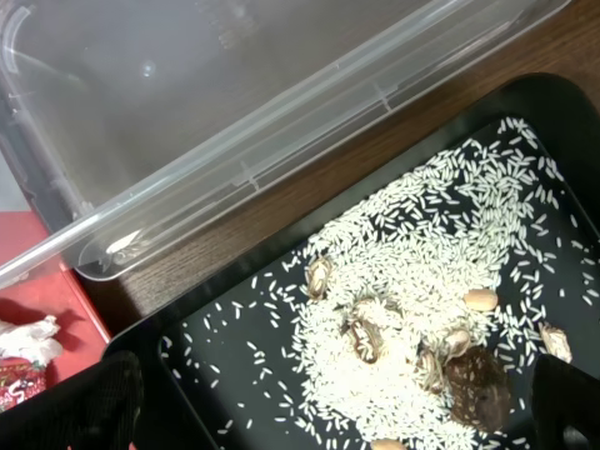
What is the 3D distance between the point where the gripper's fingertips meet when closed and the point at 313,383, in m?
0.149

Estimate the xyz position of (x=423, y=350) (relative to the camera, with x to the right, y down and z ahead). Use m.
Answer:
(0.067, 0.068, 0.216)

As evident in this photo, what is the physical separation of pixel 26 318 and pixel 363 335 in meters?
0.208

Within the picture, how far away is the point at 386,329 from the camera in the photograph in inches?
8.59

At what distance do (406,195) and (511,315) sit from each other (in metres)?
0.086

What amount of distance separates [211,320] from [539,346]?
18.4cm

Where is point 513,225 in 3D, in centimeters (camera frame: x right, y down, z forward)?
(11.4, 0.0, 20.8)

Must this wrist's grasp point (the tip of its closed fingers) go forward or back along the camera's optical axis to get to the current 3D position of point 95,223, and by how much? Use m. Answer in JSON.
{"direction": "forward", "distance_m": 0.046}

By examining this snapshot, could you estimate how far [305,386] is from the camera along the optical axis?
23.3cm

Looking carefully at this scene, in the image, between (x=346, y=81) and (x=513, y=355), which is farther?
(x=513, y=355)

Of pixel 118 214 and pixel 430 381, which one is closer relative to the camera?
pixel 118 214

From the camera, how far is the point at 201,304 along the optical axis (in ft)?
0.788

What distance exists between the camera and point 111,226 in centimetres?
15.4

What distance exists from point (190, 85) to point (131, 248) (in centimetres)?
10.1

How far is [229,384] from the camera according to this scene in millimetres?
243

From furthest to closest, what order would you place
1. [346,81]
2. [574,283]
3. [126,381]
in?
1. [574,283]
2. [346,81]
3. [126,381]

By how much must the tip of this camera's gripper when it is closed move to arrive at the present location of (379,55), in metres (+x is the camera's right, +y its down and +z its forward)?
(0.016, -0.086, 0.027)

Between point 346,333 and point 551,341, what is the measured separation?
110 millimetres

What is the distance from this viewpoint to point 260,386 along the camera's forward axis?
239 millimetres

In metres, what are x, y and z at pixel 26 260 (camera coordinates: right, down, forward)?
(-0.092, 0.012, 0.145)

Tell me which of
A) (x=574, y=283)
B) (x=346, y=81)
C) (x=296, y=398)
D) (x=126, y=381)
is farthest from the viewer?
(x=296, y=398)

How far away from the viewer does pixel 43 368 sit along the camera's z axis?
0.260 meters

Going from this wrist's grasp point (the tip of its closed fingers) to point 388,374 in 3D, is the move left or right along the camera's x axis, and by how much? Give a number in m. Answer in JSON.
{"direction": "right", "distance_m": 0.041}

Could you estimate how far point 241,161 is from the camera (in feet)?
0.720

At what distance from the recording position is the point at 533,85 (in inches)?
7.11

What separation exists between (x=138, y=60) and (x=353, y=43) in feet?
0.418

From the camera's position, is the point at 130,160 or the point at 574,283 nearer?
the point at 574,283
